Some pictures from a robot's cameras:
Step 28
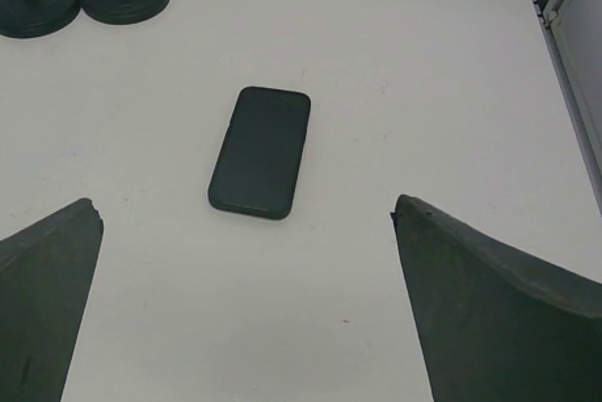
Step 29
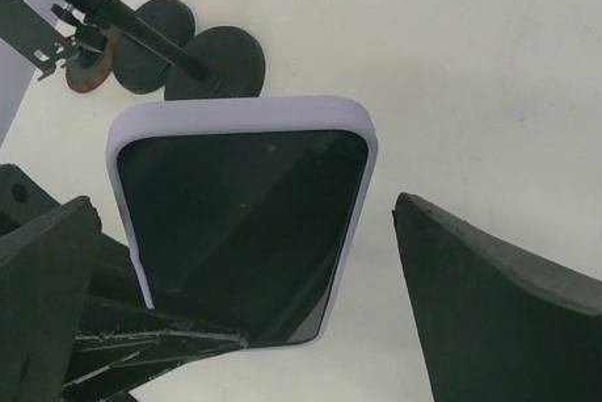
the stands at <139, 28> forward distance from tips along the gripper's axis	9.7 inches
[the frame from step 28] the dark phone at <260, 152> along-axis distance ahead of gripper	8.8 inches
